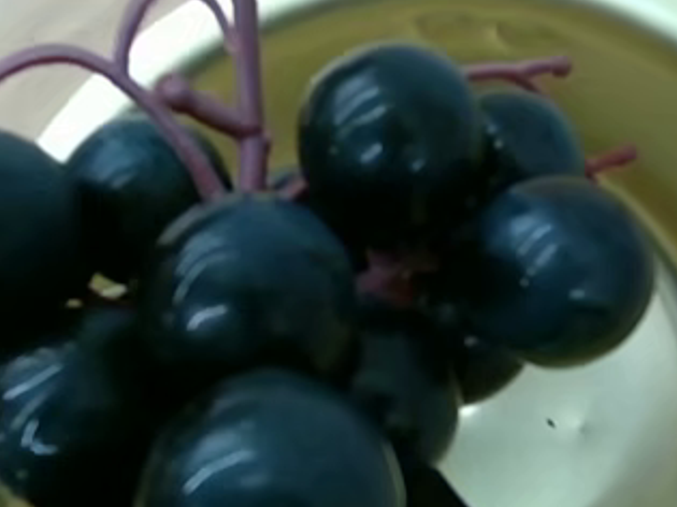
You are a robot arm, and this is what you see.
Looking through the camera, the grapes at (x=261, y=295) is about 0.08 m away.
In this image, the depth of the spot at pixel (x=106, y=140) is roughly 0.11 m.
The distance from the spot at pixel (x=106, y=140) to the grapes at (x=261, y=295) is 0.04 m.
